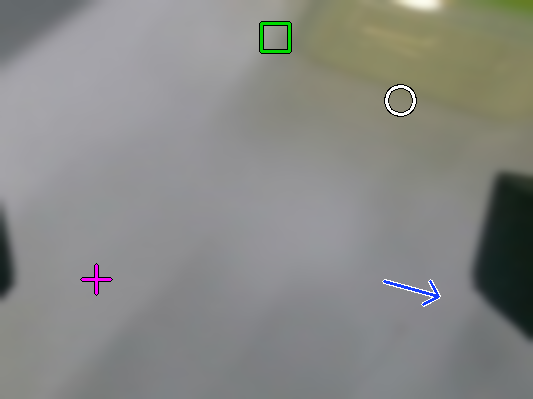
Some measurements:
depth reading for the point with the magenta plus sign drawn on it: 0.132m
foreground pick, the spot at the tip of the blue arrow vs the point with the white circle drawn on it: the spot at the tip of the blue arrow
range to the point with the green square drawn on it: 0.177m
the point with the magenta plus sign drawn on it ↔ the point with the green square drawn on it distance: 0.105m
